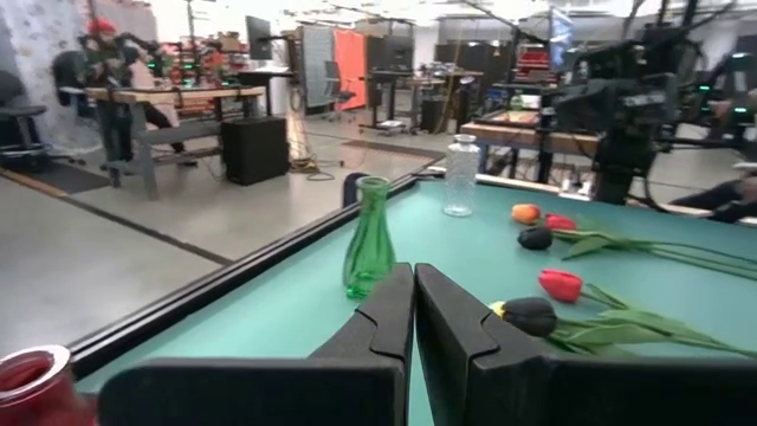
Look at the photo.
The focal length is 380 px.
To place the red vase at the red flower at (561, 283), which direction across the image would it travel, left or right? right
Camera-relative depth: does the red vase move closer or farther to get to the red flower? farther
